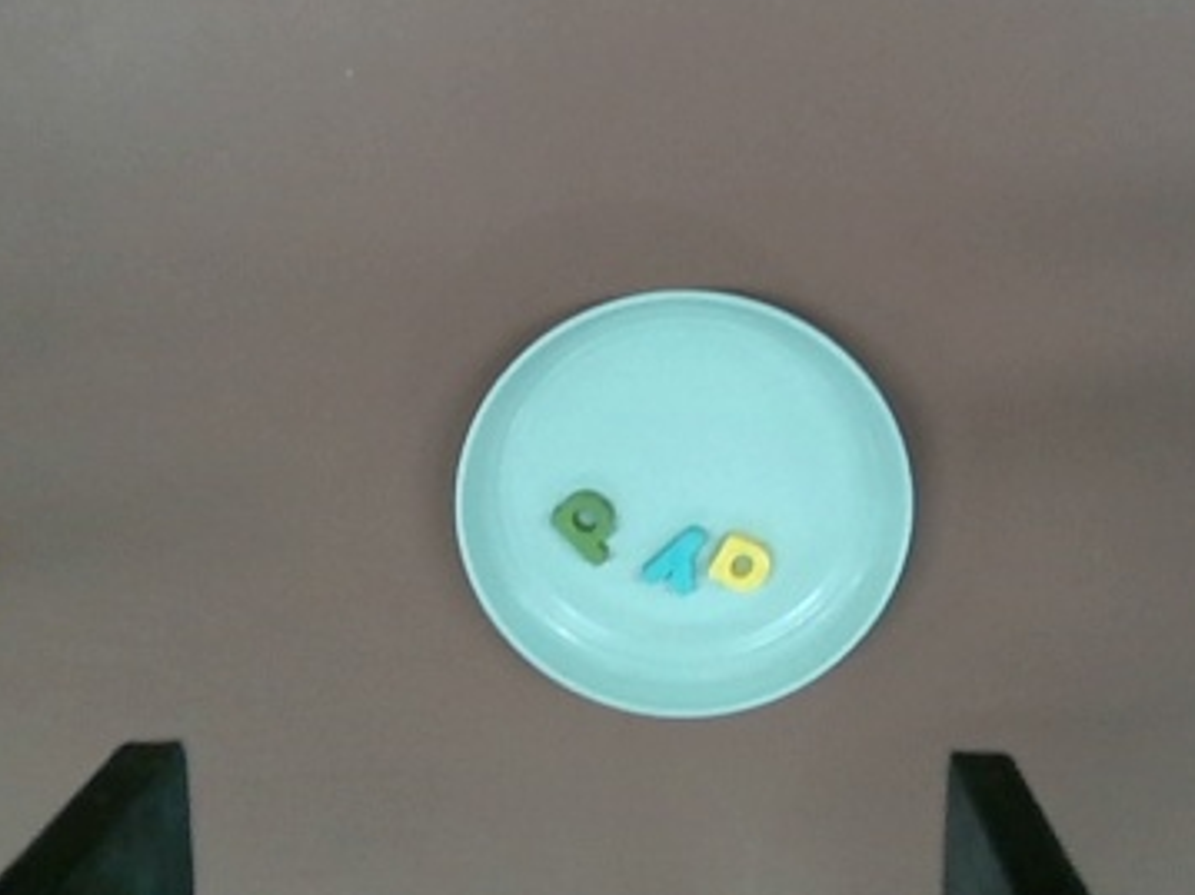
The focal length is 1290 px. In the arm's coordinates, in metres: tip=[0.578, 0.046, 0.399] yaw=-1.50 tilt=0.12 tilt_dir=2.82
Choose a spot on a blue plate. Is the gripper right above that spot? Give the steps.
Blue plate: at (680, 480)
Going straight down, the gripper lands at: (672, 241)
Gap right in the picture ≈ 0.002 m
Gap up in the picture ≈ -0.107 m
Picture right, in the arm's axes = (cos(yaw), sin(yaw)) = (cos(-1.50), sin(-1.50)) = (0.071, -0.997)
Picture up, in the arm's axes = (-sin(yaw), cos(yaw)) = (0.997, 0.071)
Move = gap right × picture right + gap up × picture up = 0.002 × (0.071, -0.997) + (-0.107) × (0.997, 0.071) = (-0.107, -0.010) m
Target = tip + move = (0.578, 0.046) + (-0.107, -0.010) = (0.471, 0.036) m
Distance to move = √((-0.107)² + (-0.010)²) = 0.107 m
Lined up (within 0.02 m)? 0.107 ≥ 0.02, so no
